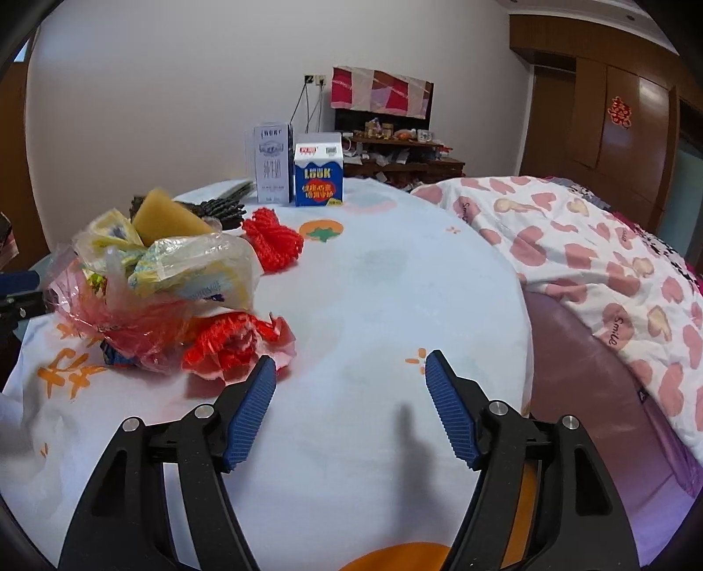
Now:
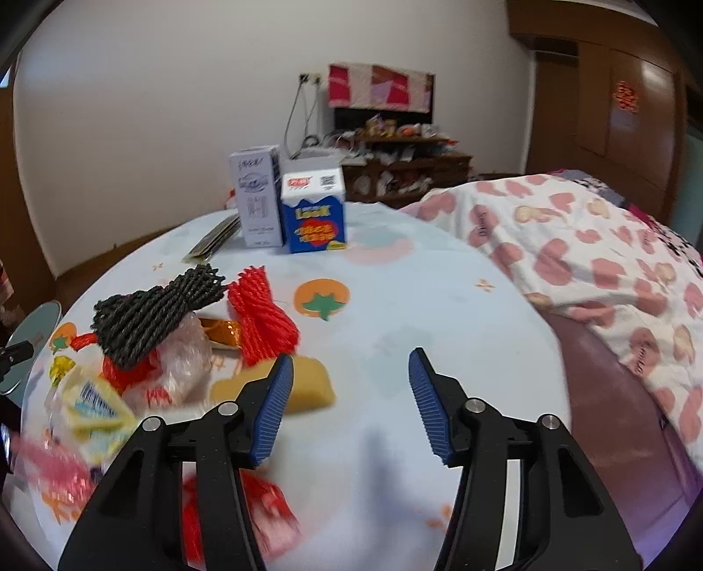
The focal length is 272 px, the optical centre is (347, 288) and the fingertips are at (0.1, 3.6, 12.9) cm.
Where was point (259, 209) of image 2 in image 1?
[274, 171]
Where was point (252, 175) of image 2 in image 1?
[271, 143]
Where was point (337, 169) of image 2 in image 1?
[339, 143]
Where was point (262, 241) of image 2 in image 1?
[272, 197]
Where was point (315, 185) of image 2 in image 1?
[321, 152]
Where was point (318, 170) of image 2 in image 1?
[324, 142]
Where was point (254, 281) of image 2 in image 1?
[267, 214]
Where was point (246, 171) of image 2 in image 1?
[266, 139]
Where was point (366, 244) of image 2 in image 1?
[358, 204]
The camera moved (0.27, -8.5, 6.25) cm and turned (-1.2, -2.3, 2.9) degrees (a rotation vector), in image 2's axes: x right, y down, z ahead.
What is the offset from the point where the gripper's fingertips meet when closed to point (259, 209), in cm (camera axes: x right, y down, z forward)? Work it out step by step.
In image 1: (274, 171)
Lens distortion: too large to triangulate
Depth by eye: about 32.1 cm
Right of the camera: about -11.1 cm
Down from the camera: about -9.9 cm
Offset = (right, down, depth) - fingertips = (-11.1, -9.9, 32.1) - (0.1, 3.6, 12.9) = (-11.2, -13.5, 19.2) cm
Is that point where the fingertips would close? no
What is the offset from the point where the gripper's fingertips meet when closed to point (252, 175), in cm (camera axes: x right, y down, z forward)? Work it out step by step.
In image 1: (271, 143)
Lens distortion: too large to triangulate
Depth by eye: about 29.4 cm
Right of the camera: about -11.5 cm
Down from the camera: about -13.6 cm
Offset = (right, down, depth) - fingertips = (-11.5, -13.6, 29.4) - (0.1, 3.6, 12.9) = (-11.6, -17.2, 16.5) cm
Is that point where the fingertips would close? no
